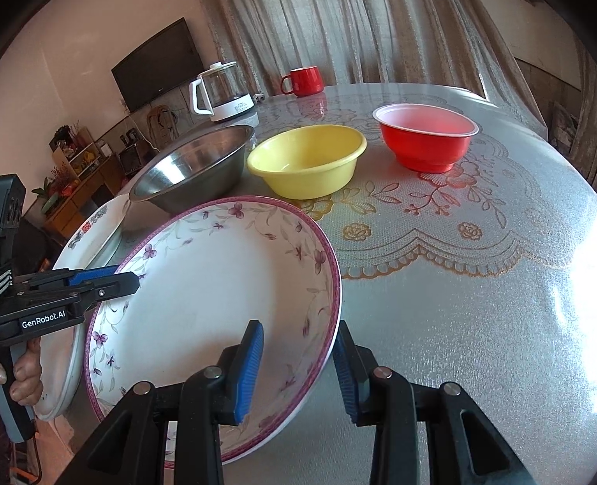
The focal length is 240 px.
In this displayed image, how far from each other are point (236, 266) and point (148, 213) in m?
0.227

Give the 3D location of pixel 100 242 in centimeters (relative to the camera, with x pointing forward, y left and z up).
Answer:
(28.2, 31.1, 0.9)

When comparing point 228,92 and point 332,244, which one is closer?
point 332,244

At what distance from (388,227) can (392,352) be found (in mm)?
97

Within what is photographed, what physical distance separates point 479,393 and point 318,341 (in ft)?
0.309

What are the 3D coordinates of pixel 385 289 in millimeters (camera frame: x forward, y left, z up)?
(139, -54, -28)

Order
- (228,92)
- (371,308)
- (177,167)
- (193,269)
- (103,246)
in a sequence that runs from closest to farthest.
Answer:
(371,308) < (193,269) < (103,246) < (177,167) < (228,92)

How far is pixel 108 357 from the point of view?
0.128 meters

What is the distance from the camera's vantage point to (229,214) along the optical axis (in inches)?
7.84

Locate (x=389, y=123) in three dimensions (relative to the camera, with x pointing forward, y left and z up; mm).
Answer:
(232, -102, 136)

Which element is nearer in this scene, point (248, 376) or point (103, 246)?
point (248, 376)

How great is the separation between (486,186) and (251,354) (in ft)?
0.842

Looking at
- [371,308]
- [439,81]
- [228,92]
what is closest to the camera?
[371,308]

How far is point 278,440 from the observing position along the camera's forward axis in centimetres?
9.0

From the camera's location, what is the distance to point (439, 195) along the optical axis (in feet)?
0.618

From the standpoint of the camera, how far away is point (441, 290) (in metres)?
0.128

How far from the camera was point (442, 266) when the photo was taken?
0.139m

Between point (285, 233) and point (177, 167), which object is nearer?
point (285, 233)

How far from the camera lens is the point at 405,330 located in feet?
0.385

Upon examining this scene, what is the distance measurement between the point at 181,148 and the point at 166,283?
222 millimetres

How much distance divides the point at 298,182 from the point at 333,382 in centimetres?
14.9

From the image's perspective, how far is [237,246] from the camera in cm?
18.4

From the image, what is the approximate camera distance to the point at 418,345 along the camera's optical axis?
0.109 meters
